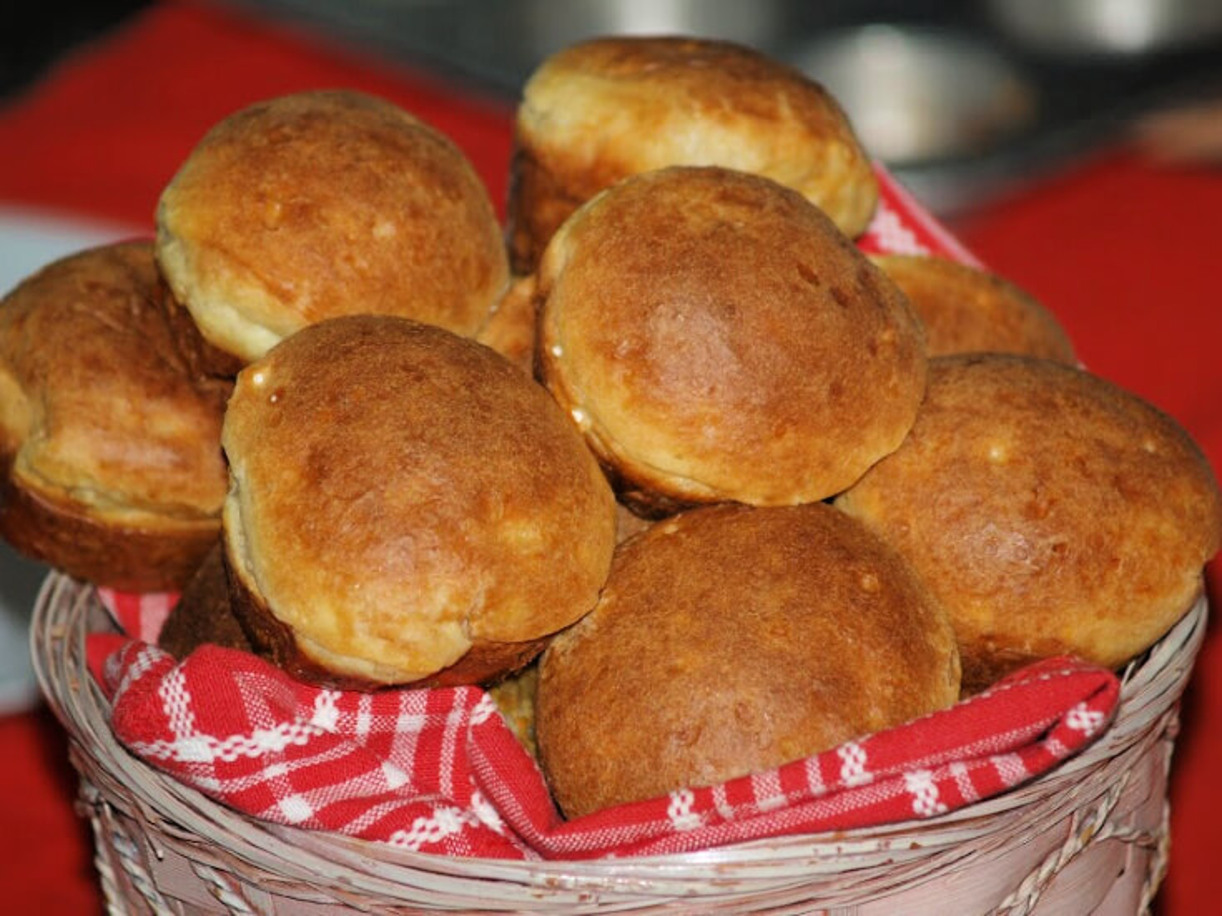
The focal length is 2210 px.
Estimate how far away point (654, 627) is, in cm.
44.9
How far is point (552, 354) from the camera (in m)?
0.469
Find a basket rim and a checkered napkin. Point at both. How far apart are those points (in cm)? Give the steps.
Basket rim: at (579, 880), depth ≈ 40.9 cm
Checkered napkin: at (504, 785), depth ≈ 44.3 cm
Offset in the image plane ≈ 2.0 cm
Depth offset = 44.3 - 40.9 = 3.4 cm
Total distance = sqrt(offset in the image plane^2 + depth offset^2) = sqrt(2.0^2 + 3.4^2) = 3.9 cm
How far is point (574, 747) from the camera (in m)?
0.446
